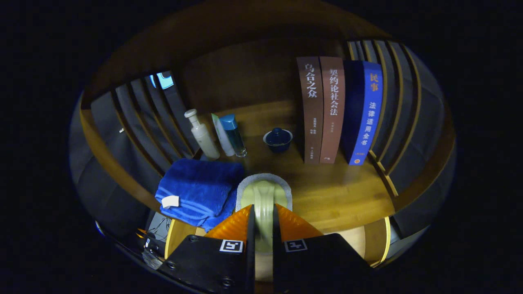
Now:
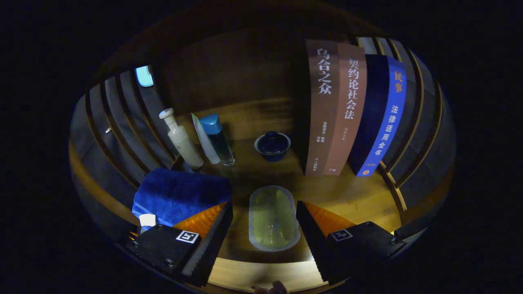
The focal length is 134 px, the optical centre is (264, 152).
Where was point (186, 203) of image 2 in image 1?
[207, 183]
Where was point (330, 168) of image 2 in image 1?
[325, 156]
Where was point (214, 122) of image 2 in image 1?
[231, 120]
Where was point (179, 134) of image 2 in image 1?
[201, 130]
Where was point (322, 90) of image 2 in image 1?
[310, 95]
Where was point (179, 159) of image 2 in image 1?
[198, 152]
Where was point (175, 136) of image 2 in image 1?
[198, 132]
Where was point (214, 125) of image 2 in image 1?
[231, 123]
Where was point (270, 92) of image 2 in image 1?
[275, 95]
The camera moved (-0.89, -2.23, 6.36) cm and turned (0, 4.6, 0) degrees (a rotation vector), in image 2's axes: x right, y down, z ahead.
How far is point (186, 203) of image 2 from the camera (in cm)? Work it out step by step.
Match in image 1: (207, 183)
Lens distortion: too large to triangulate
Estimated depth ~ 16.6 cm
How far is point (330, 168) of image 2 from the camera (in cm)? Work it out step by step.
Match in image 1: (325, 156)
Lens distortion: too large to triangulate
Estimated depth ~ 22.7 cm
